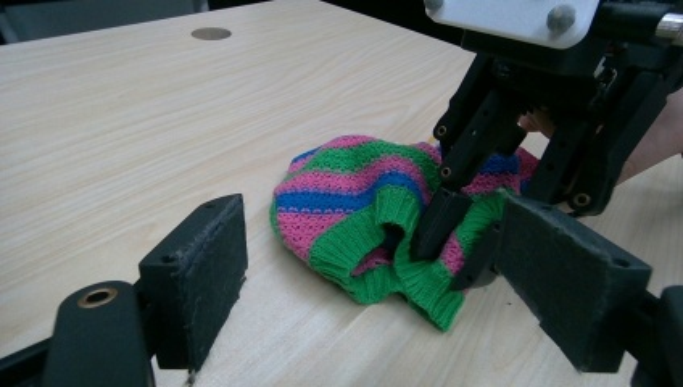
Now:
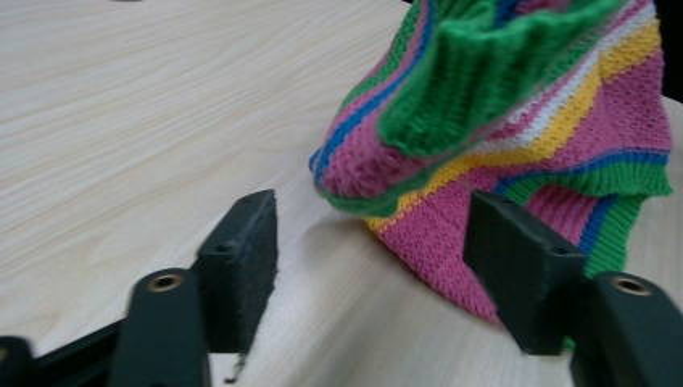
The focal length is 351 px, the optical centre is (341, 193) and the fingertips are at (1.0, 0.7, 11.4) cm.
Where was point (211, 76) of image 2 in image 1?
[278, 93]
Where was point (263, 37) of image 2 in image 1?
[317, 65]
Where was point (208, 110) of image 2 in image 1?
[277, 117]
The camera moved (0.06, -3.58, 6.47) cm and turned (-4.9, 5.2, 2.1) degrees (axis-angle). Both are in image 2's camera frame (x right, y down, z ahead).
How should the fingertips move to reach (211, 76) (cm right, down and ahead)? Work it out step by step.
Match in image 1: (278, 93)
Lens distortion: small
Corrected for the turn = (278, 93) rotated by (4.9, -5.2, -2.1) degrees = (238, 60)
Shift in x = 238 - 211 = 27 px
Pixels from centre = 238 - 341 = -103 px
Depth = (focal length · move right - pixels from centre · move ahead) / shift = (351 · 0.06 - (-103) · 6.47) / 27 = (21.06 - (-666.41)) / 27 = 687.47 / 27 = 25.5 cm
Right of the camera = (x - centre x) · depth / focal length = (211 - 341) · 25.5 / 351 = -9.4 cm
Down from the camera = (y - centre y) · depth / focal length = (76 - 193) · 25.5 / 351 = -8.5 cm
Offset = (right, down, depth) - fingertips = (-9.4, -8.5, 25.5) - (1.0, 0.7, 11.4) = (-10.4, -9.2, 14.1) cm
Would the fingertips close on that exact spot? no
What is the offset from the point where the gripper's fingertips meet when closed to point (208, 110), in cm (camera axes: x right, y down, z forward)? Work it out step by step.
Match in image 1: (277, 117)
Lens distortion: small
Corrected for the turn = (277, 117) rotated by (4.9, -5.2, -2.1) degrees = (238, 86)
Shift in x = 238 - 208 = 30 px
Pixels from centre = 238 - 341 = -103 px
Depth = (focal length · move right - pixels from centre · move ahead) / shift = (351 · 0.06 - (-103) · 6.47) / 30 = (21.06 - (-666.41)) / 30 = 687.47 / 30 = 22.9 cm
Right of the camera = (x - centre x) · depth / focal length = (208 - 341) · 22.9 / 351 = -8.7 cm
Down from the camera = (y - centre y) · depth / focal length = (110 - 193) · 22.9 / 351 = -5.4 cm
Offset = (right, down, depth) - fingertips = (-8.7, -5.4, 22.9) - (1.0, 0.7, 11.4) = (-9.7, -6.1, 11.5) cm
Would the fingertips close on that exact spot? no
